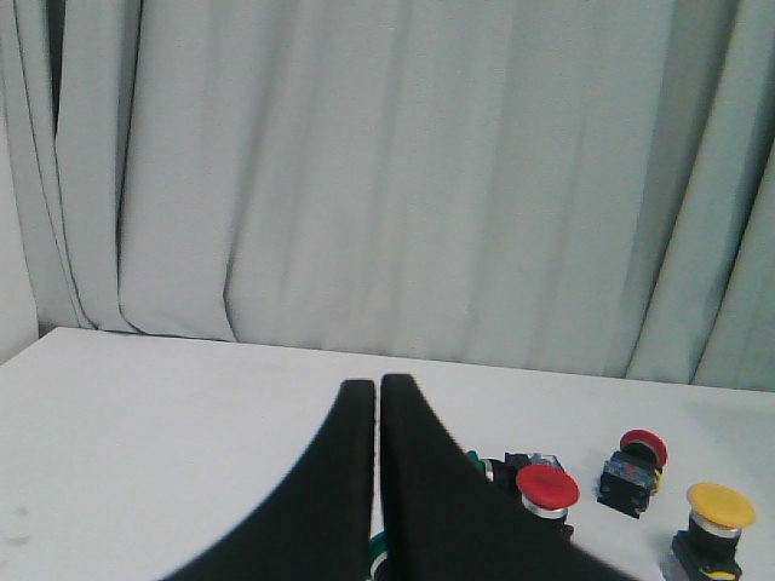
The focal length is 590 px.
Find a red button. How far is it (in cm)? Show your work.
Location: (547, 487)
Edge pixels: (518, 487), (578, 487)
Span in pixels = 578 − 518 = 60 px
Actual span ≈ 3.8 cm
Depth = focal length × actual span / span in pixels = 590 × 3.8 / 60 = 37.4 cm
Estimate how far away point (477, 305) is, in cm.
68.0
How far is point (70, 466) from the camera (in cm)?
47.4
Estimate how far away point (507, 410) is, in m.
0.610
